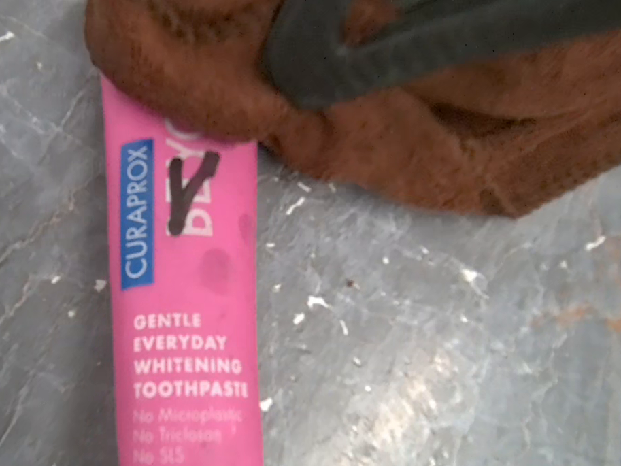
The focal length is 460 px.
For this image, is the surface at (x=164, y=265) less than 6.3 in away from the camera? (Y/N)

Y

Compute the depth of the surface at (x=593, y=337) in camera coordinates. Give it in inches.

It's roughly 5.6 in from the lens.

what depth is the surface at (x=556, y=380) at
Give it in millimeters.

Looks like 136 mm.

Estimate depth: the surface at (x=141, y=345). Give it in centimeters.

Depth: 8.1 cm.

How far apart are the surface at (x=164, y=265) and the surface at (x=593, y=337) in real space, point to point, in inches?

Around 4.6 in, point to point.

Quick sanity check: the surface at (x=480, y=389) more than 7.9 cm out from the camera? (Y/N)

Y

